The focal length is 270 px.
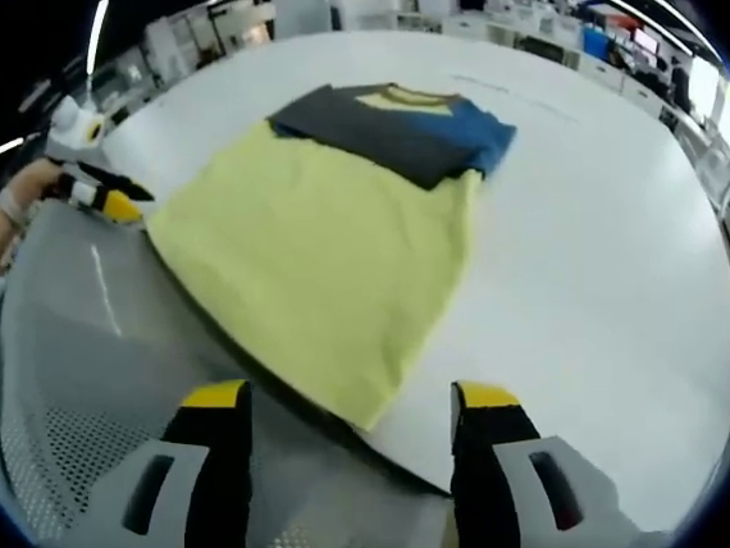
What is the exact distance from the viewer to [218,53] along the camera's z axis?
148.28 inches

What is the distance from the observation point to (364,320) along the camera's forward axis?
0.182 metres

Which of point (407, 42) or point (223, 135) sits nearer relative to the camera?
point (223, 135)

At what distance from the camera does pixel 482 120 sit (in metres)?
0.303

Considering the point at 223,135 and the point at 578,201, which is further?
the point at 223,135

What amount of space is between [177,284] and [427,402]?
242 millimetres

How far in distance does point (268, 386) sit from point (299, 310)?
0.194 feet

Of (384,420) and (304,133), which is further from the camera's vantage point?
(304,133)

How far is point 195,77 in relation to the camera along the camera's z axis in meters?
0.973

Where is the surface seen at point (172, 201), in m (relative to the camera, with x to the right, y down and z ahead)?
(-0.261, -0.098, 0.293)

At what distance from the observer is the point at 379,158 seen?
0.903 feet

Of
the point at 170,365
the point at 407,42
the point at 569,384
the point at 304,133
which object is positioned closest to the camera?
the point at 569,384

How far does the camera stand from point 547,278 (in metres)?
0.181

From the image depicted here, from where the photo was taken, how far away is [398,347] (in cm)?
16.8

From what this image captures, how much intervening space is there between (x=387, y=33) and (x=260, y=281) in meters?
1.145

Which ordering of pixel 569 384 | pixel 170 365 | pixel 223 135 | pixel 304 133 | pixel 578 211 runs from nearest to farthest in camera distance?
1. pixel 569 384
2. pixel 170 365
3. pixel 578 211
4. pixel 304 133
5. pixel 223 135

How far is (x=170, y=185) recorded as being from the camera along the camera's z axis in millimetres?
325

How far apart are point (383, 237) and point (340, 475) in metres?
0.177

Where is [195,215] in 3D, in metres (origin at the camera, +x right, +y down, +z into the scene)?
(-0.197, -0.067, 0.267)

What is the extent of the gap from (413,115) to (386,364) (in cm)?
31.9

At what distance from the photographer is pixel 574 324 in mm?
158

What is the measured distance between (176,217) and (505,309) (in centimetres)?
36.0

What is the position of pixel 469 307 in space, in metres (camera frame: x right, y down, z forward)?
(0.073, 0.024, 0.179)
